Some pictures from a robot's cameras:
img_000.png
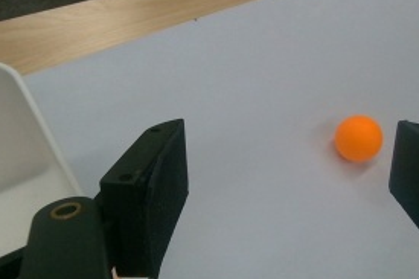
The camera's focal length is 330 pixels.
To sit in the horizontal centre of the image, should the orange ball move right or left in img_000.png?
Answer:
left
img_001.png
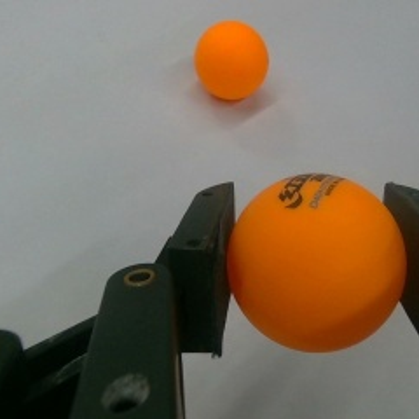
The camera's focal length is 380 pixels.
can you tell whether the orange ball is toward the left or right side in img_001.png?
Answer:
right
